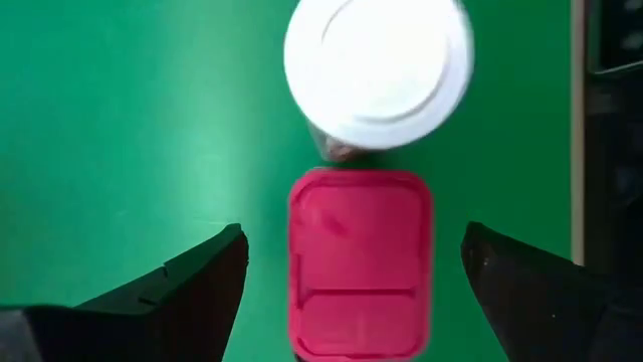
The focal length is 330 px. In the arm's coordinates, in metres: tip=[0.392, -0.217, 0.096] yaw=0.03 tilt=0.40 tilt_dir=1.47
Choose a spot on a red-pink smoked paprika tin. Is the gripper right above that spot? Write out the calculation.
Red-pink smoked paprika tin: at (359, 263)
Spot straight below the gripper: (354, 241)
Error right in the image ≈ 0.001 m
Error up in the image ≈ -0.007 m
Image right, in the arm's axes = (cos(yaw), sin(yaw)) = (cos(0.03), sin(0.03)) = (1.000, 0.030)
Image up, in the arm's axes = (-sin(yaw), cos(yaw)) = (-0.030, 1.000)
Move = error right × image right + error up × image up = 0.001 × (1.000, 0.030) + (-0.007) × (-0.030, 1.000) = (0.001, -0.007) m
New position = tip + move = (0.392, -0.217) + (0.001, -0.007) = (0.393, -0.224) m
Distance to move = √(0.001² + (-0.007)²) = 0.007 m
Lined up (within 0.02 m)? 0.007 < 0.02, so yes
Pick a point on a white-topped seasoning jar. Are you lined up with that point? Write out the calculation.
White-topped seasoning jar: at (379, 68)
Spot straight below the gripper: (354, 241)
Error right in the image ≈ 0.002 m
Error up in the image ≈ 0.047 m
Image right, in the arm's axes = (cos(yaw), sin(yaw)) = (cos(0.03), sin(0.03)) = (1.000, 0.030)
Image up, in the arm's axes = (-sin(yaw), cos(yaw)) = (-0.030, 1.000)
Move = error right × image right + error up × image up = 0.002 × (1.000, 0.030) + 0.047 × (-0.030, 1.000) = (0.001, 0.047) m
New position = tip + move = (0.392, -0.217) + (0.001, 0.047) = (0.393, -0.170) m
Distance to move = √(0.001² + 0.047²) = 0.047 m
Lined up (within 0.02 m)? 0.047 ≥ 0.02, so no
